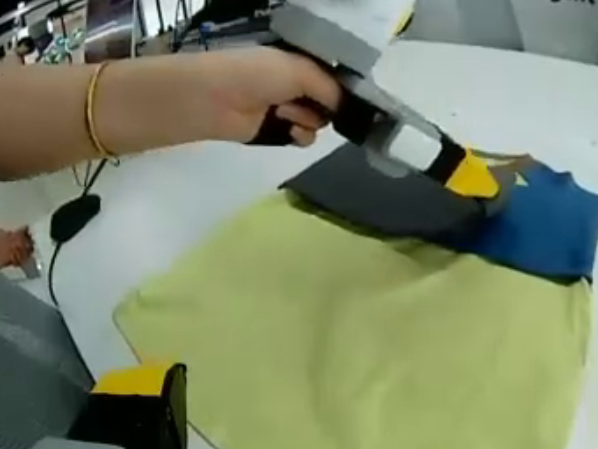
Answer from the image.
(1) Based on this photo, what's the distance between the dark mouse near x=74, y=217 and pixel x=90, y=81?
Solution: ~0.383 m
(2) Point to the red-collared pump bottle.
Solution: Not in the image
